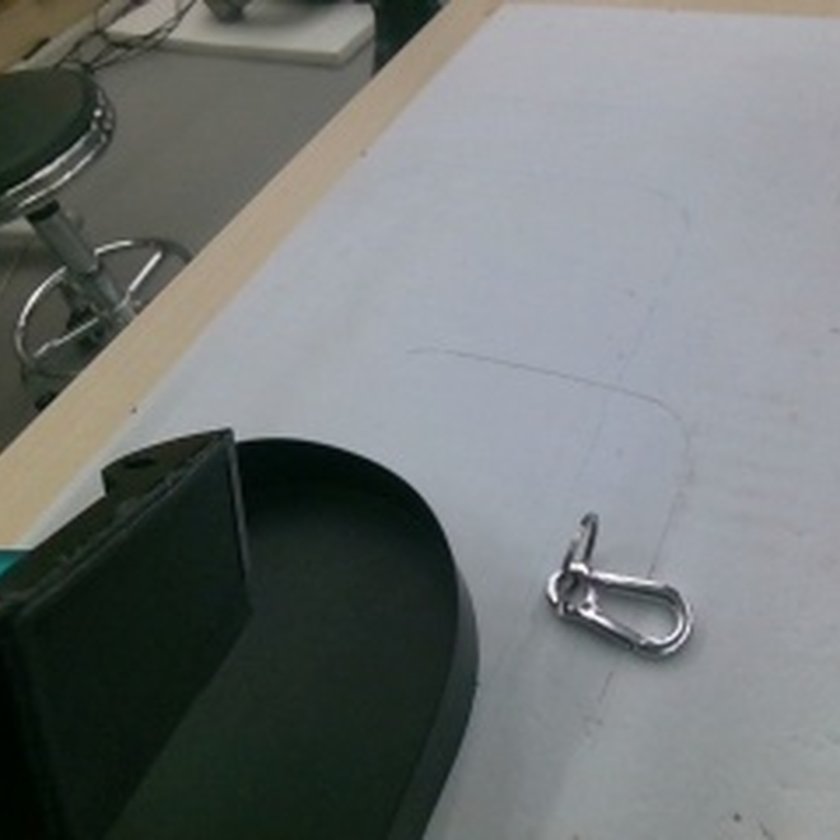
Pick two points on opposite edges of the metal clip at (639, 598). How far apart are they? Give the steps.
Real span: about 4.6 cm
Opposite edges: (565, 559), (692, 626)
Apparent span = sqrt((692 - 565)^2 + (626 - 559)^2) = 144 px
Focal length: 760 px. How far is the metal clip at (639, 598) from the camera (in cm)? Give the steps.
Distance from the camera = focal length * real span / apparent span = 760 * 4.6 / 144 = 24.3 cm
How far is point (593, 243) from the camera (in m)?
0.364
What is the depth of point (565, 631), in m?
0.245
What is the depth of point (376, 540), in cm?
27.5
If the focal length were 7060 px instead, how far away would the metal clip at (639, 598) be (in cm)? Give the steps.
Distance from the camera = focal length * real span / apparent span = 7060 * 4.6 / 144 = 225.5 cm
